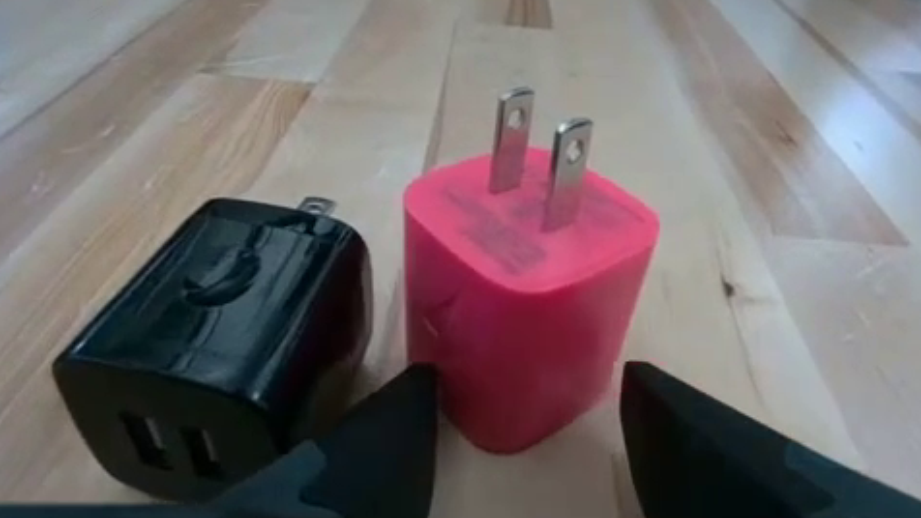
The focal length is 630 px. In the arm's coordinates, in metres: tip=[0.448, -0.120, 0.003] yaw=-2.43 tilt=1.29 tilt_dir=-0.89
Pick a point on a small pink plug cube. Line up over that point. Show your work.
Small pink plug cube: pixel (529, 296)
Spot straight below the gripper: (535, 391)
Gap right in the picture: about -0.006 m
Gap up in the picture: about -0.010 m, ignoring height (the point only appears above the landing spot because of the viewpoint)
Picture right, in the arm's axes = (cos(yaw), sin(yaw)) = (cos(-2.43), sin(-2.43)) = (-0.757, -0.653)
Picture up, in the arm's axes = (-sin(yaw), cos(yaw)) = (0.653, -0.757)
Move = gap right * picture right + gap up * picture up = -0.006 * (-0.757, -0.653) + (-0.010) * (0.653, -0.757) = (-0.002, 0.011) m
Target = tip + move = (0.448, -0.120) + (-0.002, 0.011) = (0.446, -0.109) m
Length of the move = sqrt((-0.002)^2 + 0.011^2) = 0.011 m
Lined up before the move (within 0.02 m)? 0.011 < 0.02, so yes
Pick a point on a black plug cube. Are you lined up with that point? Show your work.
Black plug cube: pixel (223, 346)
Spot straight below the gripper: (535, 391)
Gap right in the picture: about -0.045 m
Gap up in the picture: about -0.017 m, ignoring height (the point only appears above the landing spot because of the viewpoint)
Picture right, in the arm's axes = (cos(yaw), sin(yaw)) = (cos(-2.43), sin(-2.43)) = (-0.757, -0.653)
Picture up, in the arm's axes = (-sin(yaw), cos(yaw)) = (0.653, -0.757)
Move = gap right * picture right + gap up * picture up = -0.045 * (-0.757, -0.653) + (-0.017) * (0.653, -0.757) = (0.023, 0.042) m
Target = tip + move = (0.448, -0.120) + (0.023, 0.042) = (0.471, -0.078) m
Length of the move = sqrt(0.023^2 + 0.042^2) = 0.048 m
Lined up (within 0.02 m)? 0.048 >= 0.02, so no
